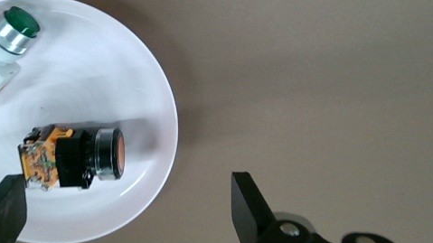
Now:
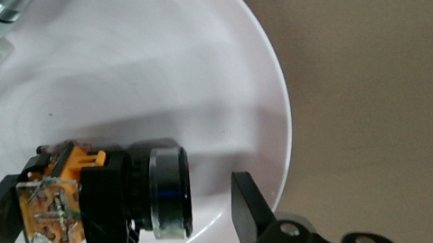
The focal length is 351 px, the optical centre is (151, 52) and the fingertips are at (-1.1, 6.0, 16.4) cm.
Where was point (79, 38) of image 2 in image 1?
[60, 63]
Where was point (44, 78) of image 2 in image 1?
[38, 86]
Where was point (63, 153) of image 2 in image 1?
[48, 130]
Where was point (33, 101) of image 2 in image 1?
[31, 99]
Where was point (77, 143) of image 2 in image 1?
[57, 125]
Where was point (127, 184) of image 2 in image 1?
[83, 147]
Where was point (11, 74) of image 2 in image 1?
[19, 83]
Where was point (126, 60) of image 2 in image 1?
[86, 76]
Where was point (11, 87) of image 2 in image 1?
[19, 90]
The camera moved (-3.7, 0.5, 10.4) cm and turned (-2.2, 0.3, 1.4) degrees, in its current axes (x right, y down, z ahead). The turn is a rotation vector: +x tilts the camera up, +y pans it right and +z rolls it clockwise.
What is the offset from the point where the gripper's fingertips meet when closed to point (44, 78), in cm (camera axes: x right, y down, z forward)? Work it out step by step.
Same point in image 1: (38, 86)
Lens distortion: small
Corrected for the turn = (38, 86) rotated by (2.2, -0.3, -1.4) degrees = (37, 75)
Disparity in x = 37 - 44 = -7 px, too small to triangulate
Depth: about 15.0 cm
Right of the camera = (x - centre x) * depth / focal length = (44 - 151) * 15.0 / 351 = -4.6 cm
Down from the camera = (y - centre y) * depth / focal length = (78 - 52) * 15.0 / 351 = 1.1 cm
Offset = (right, down, depth) - fingertips = (-4.6, 1.1, 15.0) - (-1.1, 6.0, 16.4) = (-3.5, -4.9, -1.4) cm
Would the fingertips close on that exact spot? no
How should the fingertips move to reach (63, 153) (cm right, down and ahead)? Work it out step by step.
Same point in image 1: (48, 130)
Lens distortion: small
Corrected for the turn = (48, 130) rotated by (2.2, -0.3, -1.4) degrees = (49, 119)
Disparity in y = 119 - 153 = -34 px
Pixels from centre = 119 - 52 = 67 px
Depth = (focal length * move down - pixels from centre * move ahead) / disparity = (351 * 0.5 - 67 * 10.4) / (-34) = (175.5 - 696.8) / (-34) = -521.3 / (-34) = 15.3 cm
Right of the camera = (x - centre x) * depth / focal length = (63 - 151) * 15.3 / 351 = -3.8 cm
Down from the camera = (y - centre y) * depth / focal length = (153 - 52) * 15.3 / 351 = 4.4 cm
Offset = (right, down, depth) - fingertips = (-3.8, 4.4, 15.3) - (-1.1, 6.0, 16.4) = (-2.7, -1.6, -1.1) cm
Would the fingertips close on that exact spot? maybe
